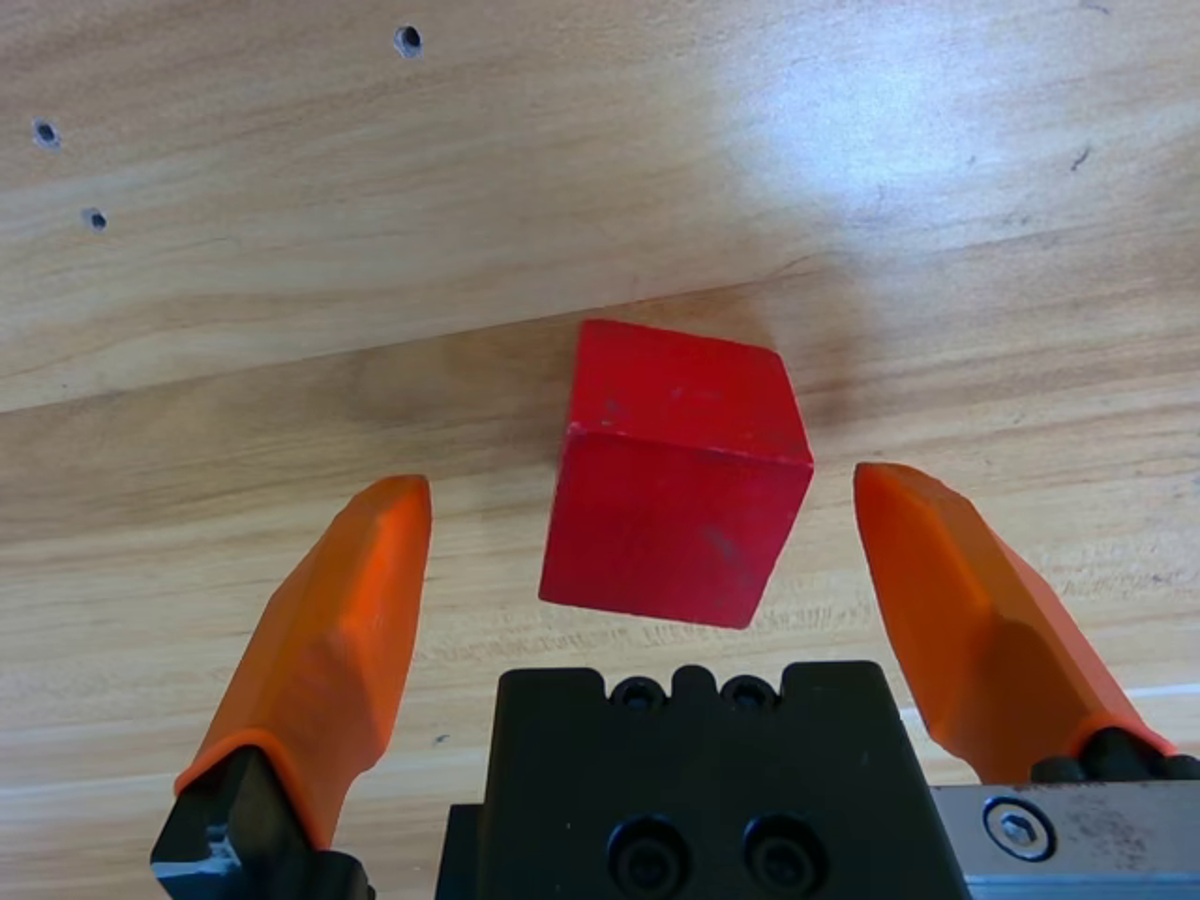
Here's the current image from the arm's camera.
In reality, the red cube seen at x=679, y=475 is 40 mm wide.
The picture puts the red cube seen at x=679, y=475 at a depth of 119 mm.
